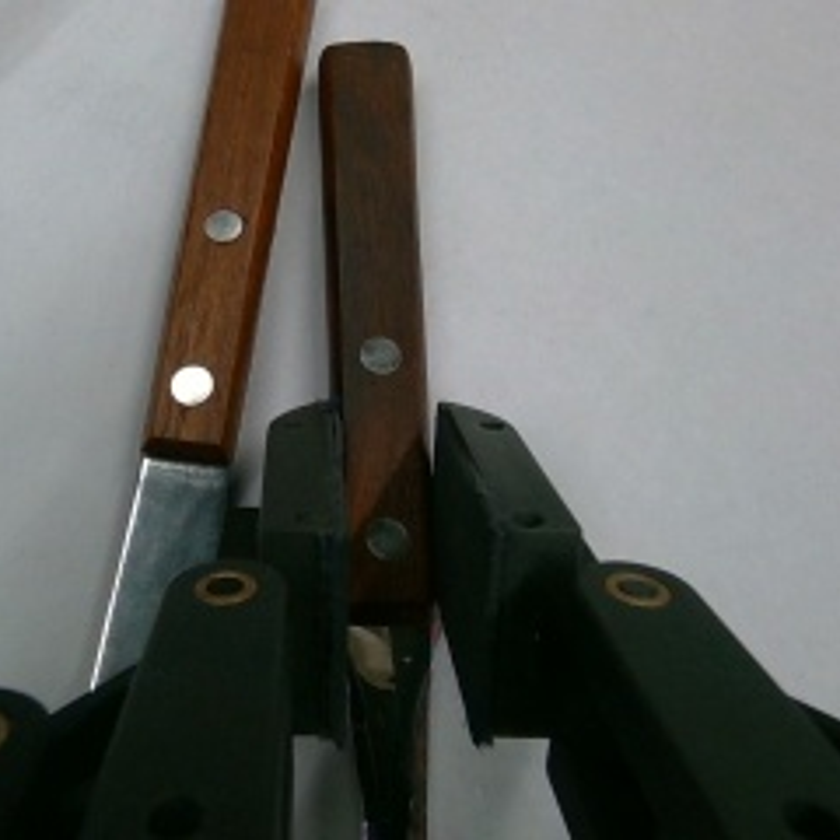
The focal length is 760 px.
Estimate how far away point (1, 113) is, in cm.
13.7
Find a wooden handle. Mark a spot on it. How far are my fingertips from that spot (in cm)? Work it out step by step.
Where the fingertips would meet: pixel (383, 470), depth ≈ 11.4 cm
Wooden handle: pixel (201, 365), depth ≈ 11.1 cm
Forward = object depth − fingertip depth = 11.1 − 11.4 = -0.3 cm
Right of the fingertips ≈ -2.7 cm
Down from the fingertips ≈ -1.5 cm
Straight-line distance = √(forward² + right² + down²) = √((-0.3)² + (-2.7)² + (-1.5)²) = 3.1 cm
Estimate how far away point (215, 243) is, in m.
0.12
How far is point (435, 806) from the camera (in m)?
0.09
